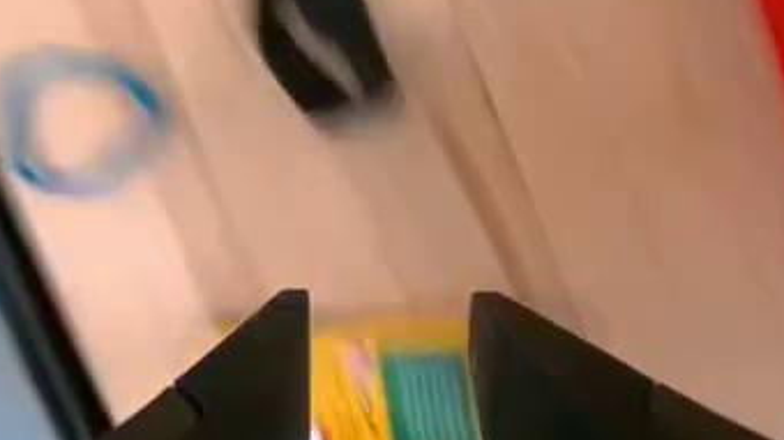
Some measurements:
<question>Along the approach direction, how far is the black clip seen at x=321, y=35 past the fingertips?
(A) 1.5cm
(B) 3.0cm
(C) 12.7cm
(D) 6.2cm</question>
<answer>C</answer>
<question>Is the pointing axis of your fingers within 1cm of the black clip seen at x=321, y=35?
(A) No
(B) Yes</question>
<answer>A</answer>
